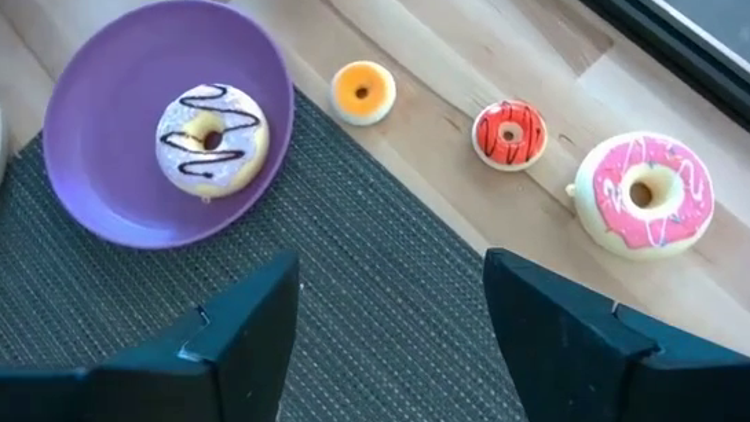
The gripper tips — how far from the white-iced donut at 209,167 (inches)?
9.2
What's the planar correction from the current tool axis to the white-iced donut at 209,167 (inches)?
left: 4.5; down: 1.3
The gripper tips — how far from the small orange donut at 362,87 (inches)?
9.7
